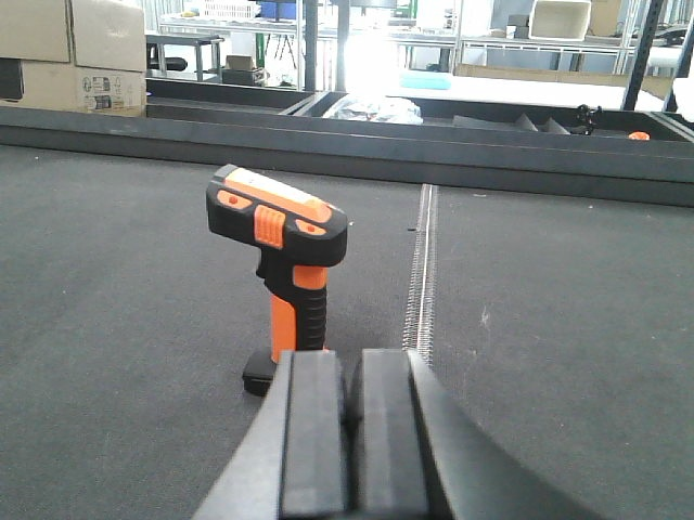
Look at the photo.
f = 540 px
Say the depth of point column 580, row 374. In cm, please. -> 49.8
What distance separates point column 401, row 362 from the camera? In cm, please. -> 11.0
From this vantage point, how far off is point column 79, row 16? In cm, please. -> 101.6
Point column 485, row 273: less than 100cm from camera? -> Yes.
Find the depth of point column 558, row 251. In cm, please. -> 73.3
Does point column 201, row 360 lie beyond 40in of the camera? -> No.
